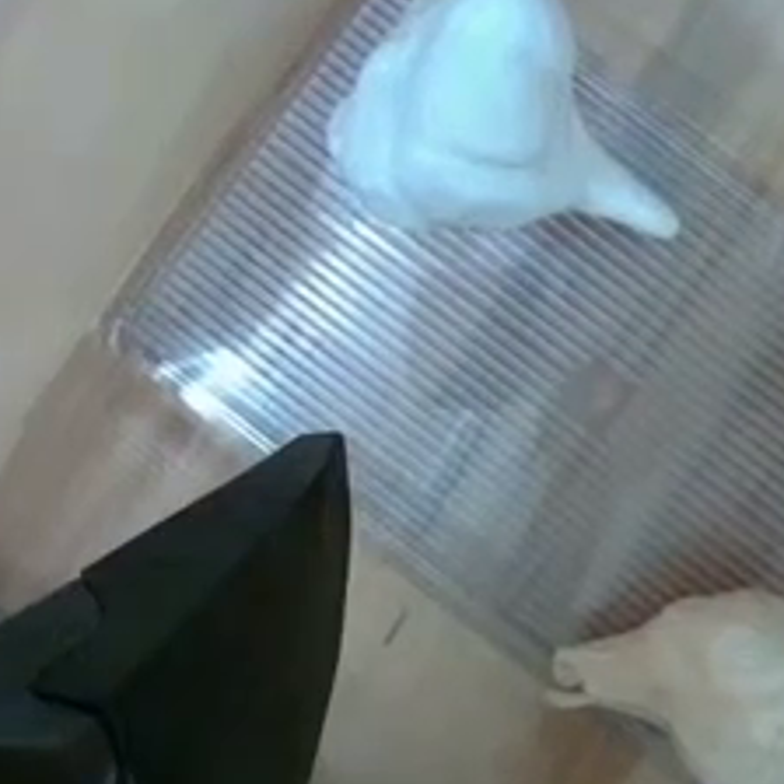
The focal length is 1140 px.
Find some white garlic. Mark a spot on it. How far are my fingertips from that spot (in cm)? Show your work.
Where the fingertips would meet: at (617, 494), depth ≈ 11.0 cm
White garlic: at (722, 670), depth ≈ 22.5 cm
Forward = object depth − fingertip depth = 22.5 − 11.0 = 11.5 cm
Right of the fingertips ≈ 3.2 cm
Down from the fingertips ≈ 5.5 cm
Straight-line distance = √(forward² + right² + down²) = √(11.5² + 3.2² + 5.5²) = 13.1 cm
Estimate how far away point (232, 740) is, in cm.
7.7
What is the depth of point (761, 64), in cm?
25.7
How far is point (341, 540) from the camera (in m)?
0.106
